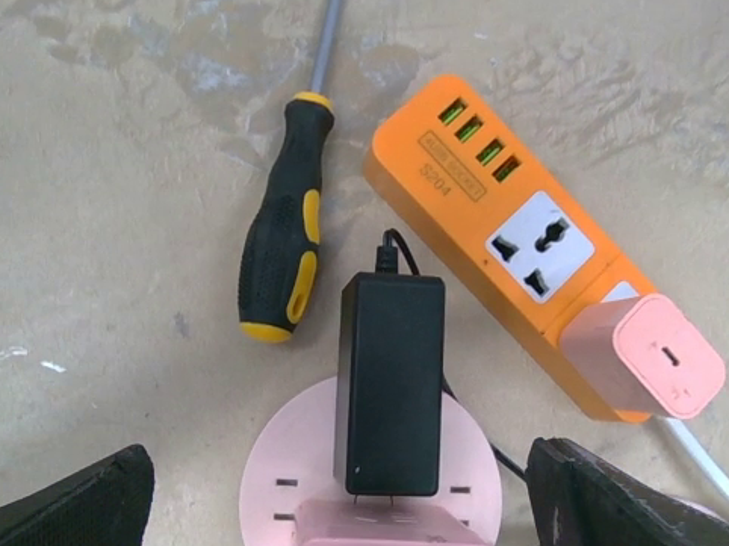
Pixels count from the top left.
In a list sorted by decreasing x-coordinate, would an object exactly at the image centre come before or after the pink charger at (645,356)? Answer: after
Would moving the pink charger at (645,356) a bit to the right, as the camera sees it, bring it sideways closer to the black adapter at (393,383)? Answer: no
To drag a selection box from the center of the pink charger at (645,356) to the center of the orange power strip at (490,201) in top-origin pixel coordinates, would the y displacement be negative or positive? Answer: negative
